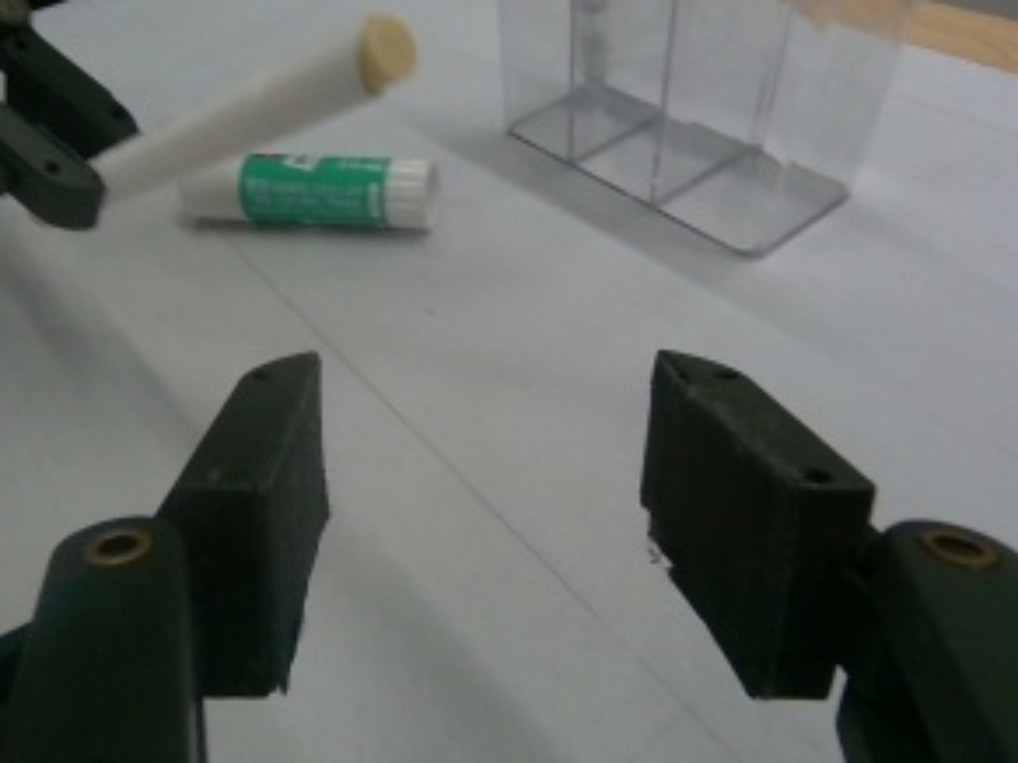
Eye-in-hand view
the glue stick at pixel (264, 187) is the destination; in depth from the camera, the white pencil-like stick at pixel (330, 82) goes farther
The direction the white pencil-like stick at pixel (330, 82) must move sideways to be horizontally centred in the image is right.
